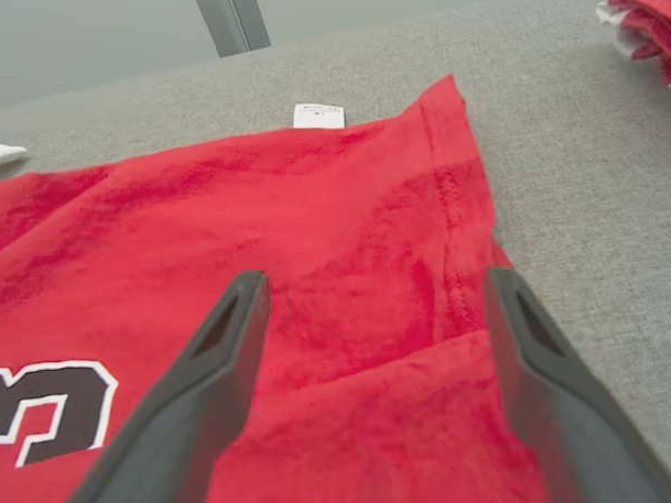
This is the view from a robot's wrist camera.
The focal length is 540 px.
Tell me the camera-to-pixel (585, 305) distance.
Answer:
17.5cm
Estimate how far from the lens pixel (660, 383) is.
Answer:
15.3cm
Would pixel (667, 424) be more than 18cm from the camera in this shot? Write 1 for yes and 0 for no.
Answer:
0
